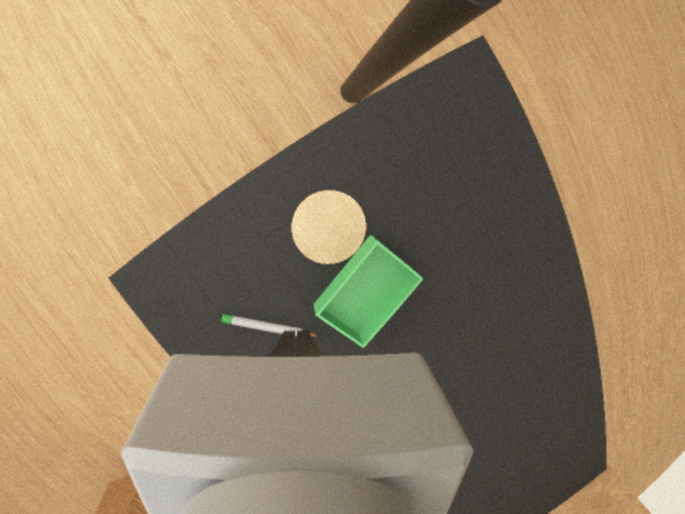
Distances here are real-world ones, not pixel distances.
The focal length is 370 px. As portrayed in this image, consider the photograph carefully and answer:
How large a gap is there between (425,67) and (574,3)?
5.464 ft

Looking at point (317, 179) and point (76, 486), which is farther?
point (76, 486)

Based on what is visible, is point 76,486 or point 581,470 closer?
point 581,470

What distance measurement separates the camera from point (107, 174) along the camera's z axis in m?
1.17

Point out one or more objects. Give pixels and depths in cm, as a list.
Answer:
- coaster [328, 227]: 42.8 cm
- tray [367, 291]: 45.7 cm
- marker [260, 324]: 44.0 cm

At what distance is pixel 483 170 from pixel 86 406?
1911 mm

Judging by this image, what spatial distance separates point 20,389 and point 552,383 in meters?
2.24

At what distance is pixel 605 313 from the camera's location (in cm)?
170.6

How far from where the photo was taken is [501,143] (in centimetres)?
43.7

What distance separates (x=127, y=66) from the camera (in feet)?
3.52

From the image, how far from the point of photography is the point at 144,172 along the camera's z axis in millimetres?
1191

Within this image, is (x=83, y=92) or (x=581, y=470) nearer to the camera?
(x=581, y=470)

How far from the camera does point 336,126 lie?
1.322 feet

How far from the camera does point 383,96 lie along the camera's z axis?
0.40 meters

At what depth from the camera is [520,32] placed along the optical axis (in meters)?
1.25

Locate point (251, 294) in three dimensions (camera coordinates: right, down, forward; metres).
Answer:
(-0.110, 0.046, 0.439)

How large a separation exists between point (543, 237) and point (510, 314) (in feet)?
0.40

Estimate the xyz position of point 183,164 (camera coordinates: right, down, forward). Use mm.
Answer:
(-566, -334, 1210)
